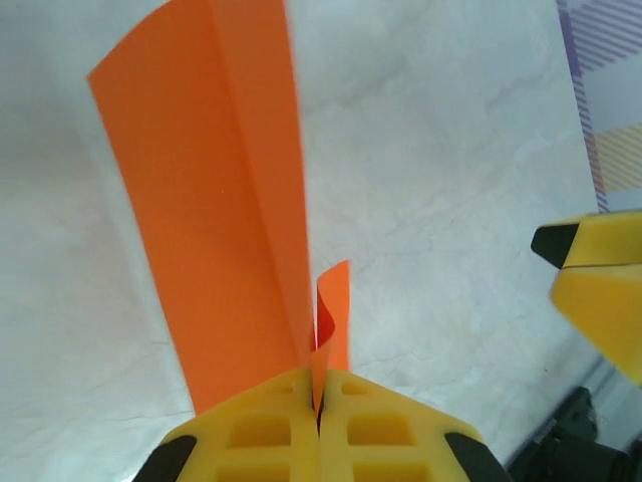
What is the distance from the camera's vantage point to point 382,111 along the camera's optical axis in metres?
0.32

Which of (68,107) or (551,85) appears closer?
(68,107)

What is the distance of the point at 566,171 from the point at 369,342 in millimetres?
374

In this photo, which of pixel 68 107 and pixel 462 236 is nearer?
pixel 68 107

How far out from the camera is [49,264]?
19.2 centimetres

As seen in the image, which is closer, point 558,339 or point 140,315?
point 140,315

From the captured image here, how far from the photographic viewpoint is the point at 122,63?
20.5 cm

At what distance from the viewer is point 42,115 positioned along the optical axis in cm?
19.4

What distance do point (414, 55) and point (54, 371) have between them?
351 millimetres

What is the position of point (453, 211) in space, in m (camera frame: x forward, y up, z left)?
(0.364, 0.029, -0.128)

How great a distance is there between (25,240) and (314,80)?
0.677 ft

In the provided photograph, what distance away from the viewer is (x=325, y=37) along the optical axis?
0.29 meters

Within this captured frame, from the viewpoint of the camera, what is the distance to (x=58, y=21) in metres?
0.20

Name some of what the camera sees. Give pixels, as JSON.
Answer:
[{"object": "paper", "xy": [221, 202]}]

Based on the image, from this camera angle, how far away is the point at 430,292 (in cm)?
34.2

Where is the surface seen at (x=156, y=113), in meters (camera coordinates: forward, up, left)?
(0.204, 0.067, 0.083)

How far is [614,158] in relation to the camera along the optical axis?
0.55 m

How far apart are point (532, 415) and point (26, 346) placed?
1.509ft
